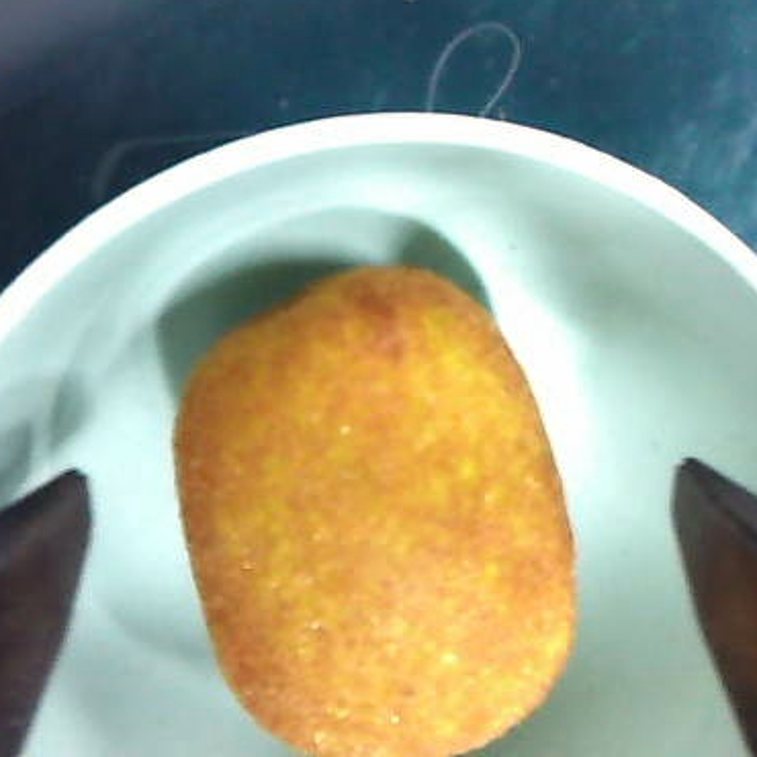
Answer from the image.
- pre-approach gripper alignment for the fruit @ <375, 508> (inches): left by 0.1, down by 0.0
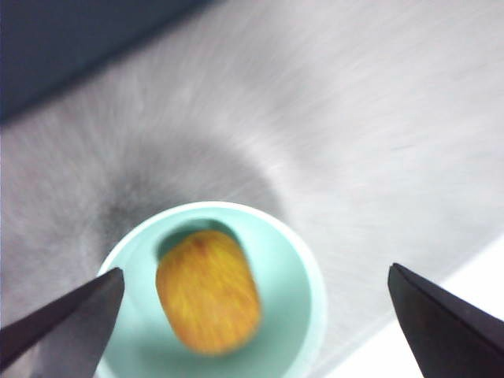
- pre-approach gripper alignment for the bowl @ <311, 276> (inches): right by 1.2, down by 2.0
